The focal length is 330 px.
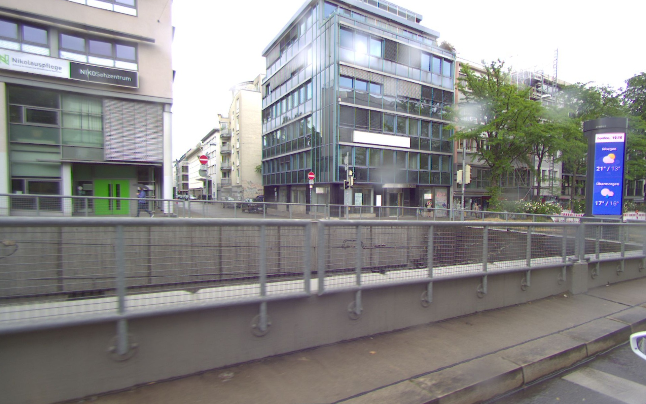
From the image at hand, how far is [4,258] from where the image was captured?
792cm

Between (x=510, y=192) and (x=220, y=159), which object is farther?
(x=220, y=159)

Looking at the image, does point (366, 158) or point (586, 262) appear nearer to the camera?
point (586, 262)

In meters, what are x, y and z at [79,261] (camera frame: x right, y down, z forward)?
(-6.41, 1.43, 8.63)

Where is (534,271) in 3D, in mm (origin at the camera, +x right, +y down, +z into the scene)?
(3161, 973, 5015)

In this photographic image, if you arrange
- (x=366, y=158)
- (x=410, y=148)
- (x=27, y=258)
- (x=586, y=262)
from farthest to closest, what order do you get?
1. (x=410, y=148)
2. (x=366, y=158)
3. (x=27, y=258)
4. (x=586, y=262)

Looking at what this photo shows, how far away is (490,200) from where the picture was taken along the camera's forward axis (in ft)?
100

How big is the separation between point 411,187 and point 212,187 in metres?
53.1

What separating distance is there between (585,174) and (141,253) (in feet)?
56.5

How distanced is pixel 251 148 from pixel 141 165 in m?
32.6

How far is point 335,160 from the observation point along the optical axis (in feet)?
88.3

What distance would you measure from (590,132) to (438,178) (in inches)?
766

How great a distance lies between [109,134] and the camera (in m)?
19.1

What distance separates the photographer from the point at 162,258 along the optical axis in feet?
31.4

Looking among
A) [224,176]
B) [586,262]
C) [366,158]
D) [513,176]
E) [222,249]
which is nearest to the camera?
[586,262]

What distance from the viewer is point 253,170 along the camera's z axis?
175 ft

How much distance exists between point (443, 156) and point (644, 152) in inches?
1347

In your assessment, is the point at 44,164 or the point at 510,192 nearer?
the point at 44,164

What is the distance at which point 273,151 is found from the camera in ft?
125

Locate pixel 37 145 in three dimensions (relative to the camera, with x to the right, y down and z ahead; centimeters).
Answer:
(-1530, -299, 1760)

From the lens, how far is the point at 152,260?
9.52 metres

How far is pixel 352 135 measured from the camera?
90.4ft

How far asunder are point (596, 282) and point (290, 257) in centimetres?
829
